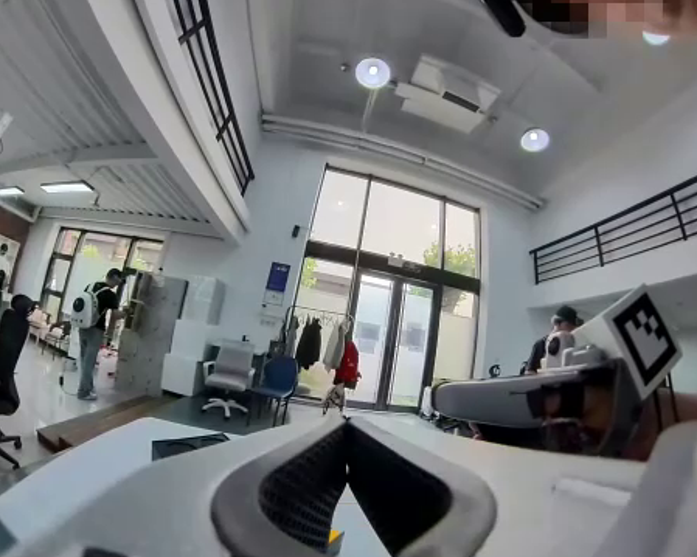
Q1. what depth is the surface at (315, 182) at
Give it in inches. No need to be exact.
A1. Maybe 169 in.

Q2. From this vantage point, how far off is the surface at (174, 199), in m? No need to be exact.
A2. I'd estimate 2.94 m.

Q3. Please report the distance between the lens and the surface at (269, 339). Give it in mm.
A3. I'd estimate 3450 mm.

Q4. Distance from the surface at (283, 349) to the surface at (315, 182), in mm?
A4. roughly 3070 mm

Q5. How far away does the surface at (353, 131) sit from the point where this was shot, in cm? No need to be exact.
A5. It's about 421 cm away.

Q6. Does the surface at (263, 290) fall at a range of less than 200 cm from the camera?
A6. no

